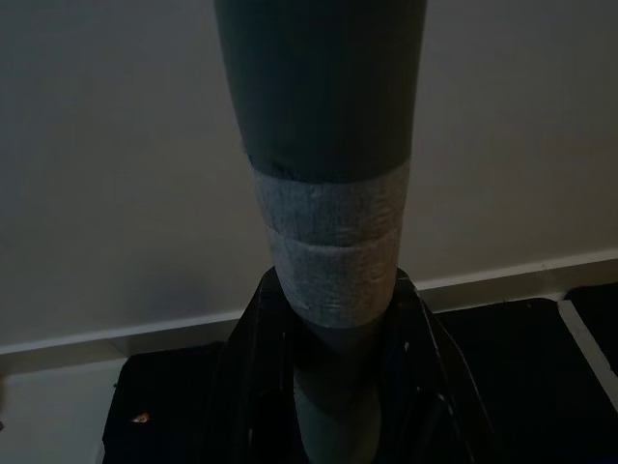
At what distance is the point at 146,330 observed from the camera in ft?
2.62

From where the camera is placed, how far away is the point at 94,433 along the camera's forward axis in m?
0.74

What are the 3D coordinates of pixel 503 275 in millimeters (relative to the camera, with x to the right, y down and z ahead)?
(366, 85, 746)

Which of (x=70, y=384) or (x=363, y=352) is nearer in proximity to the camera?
(x=363, y=352)

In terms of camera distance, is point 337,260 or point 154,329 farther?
point 154,329

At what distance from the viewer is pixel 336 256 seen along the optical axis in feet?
0.20

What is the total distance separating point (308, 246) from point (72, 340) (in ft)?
2.96

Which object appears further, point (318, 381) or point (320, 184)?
point (318, 381)

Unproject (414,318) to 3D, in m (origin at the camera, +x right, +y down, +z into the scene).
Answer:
(0.019, 0.016, 0.071)

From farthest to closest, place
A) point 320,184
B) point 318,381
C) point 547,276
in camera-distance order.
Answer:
1. point 547,276
2. point 318,381
3. point 320,184

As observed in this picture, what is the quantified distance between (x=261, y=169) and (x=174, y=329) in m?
0.82

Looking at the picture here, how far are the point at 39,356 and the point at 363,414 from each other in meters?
0.94

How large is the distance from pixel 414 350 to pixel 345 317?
0.01 metres

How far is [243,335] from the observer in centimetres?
6.9

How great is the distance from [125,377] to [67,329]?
152 millimetres

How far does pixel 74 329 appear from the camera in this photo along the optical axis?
2.610ft

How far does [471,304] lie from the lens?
2.593 feet

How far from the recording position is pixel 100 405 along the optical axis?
0.77 meters

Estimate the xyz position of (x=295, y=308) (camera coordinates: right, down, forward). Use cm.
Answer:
(-0.3, 1.4, 7.1)

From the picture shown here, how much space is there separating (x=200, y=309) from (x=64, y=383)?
0.33m

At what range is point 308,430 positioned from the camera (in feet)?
0.31

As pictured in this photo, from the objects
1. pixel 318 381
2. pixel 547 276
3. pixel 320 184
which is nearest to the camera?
pixel 320 184

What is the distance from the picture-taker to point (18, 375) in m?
0.82
